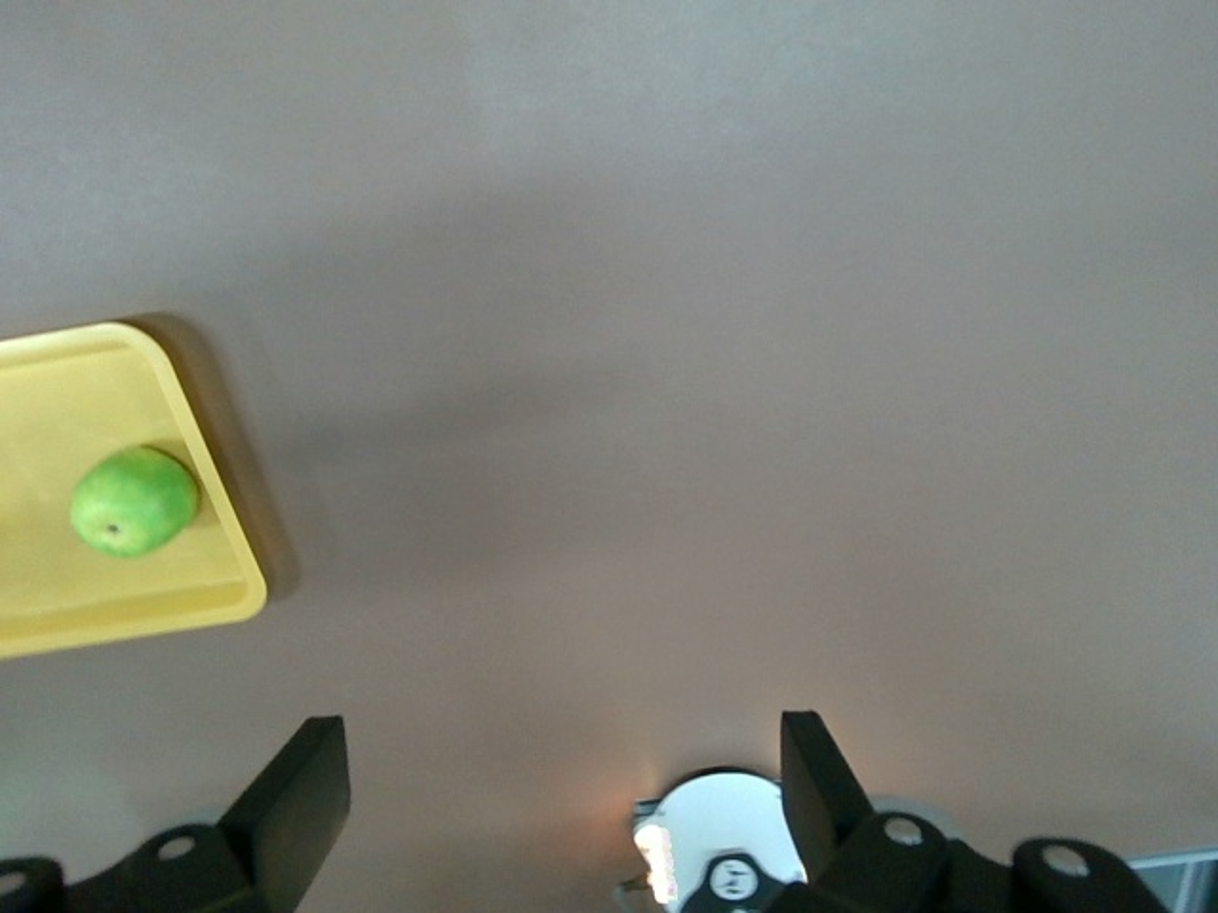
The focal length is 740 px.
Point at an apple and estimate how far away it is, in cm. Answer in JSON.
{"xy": [136, 501], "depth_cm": 54.9}
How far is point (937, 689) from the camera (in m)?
0.717
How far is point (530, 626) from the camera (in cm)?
67.7
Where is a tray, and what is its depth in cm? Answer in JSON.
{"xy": [200, 596], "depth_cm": 64.7}
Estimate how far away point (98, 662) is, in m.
0.691
